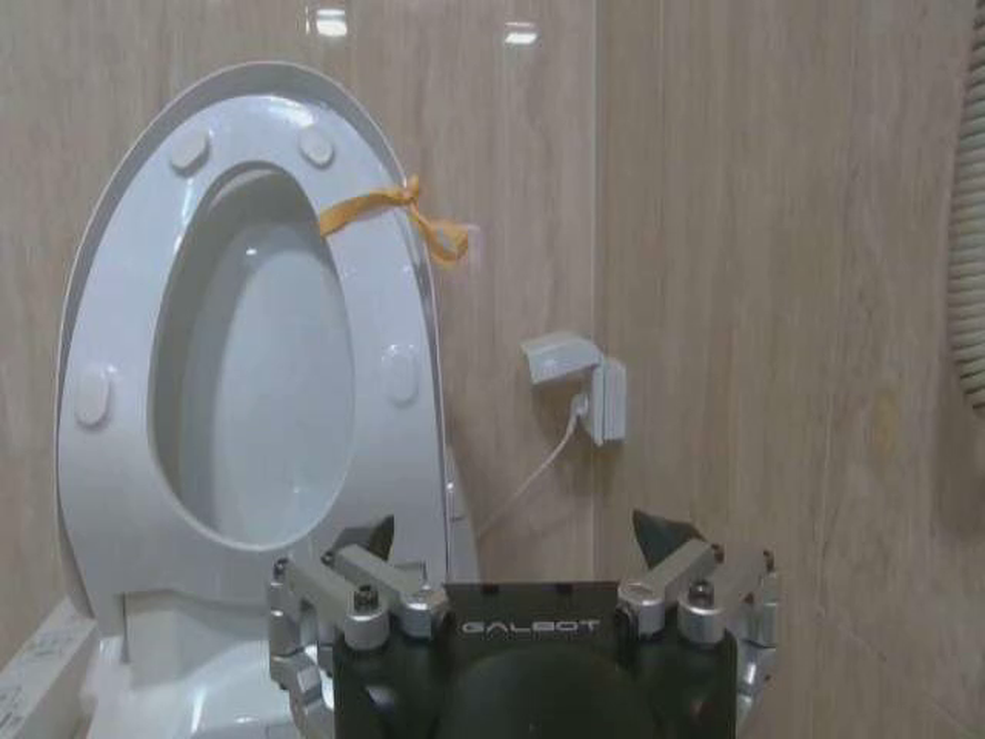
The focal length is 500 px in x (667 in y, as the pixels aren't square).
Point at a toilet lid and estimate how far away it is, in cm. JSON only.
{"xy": [251, 381], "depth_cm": 56.1}
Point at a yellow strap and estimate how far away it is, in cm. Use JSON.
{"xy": [447, 253], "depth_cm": 61.0}
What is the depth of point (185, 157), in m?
0.51
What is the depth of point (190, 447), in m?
0.52
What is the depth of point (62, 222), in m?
0.77
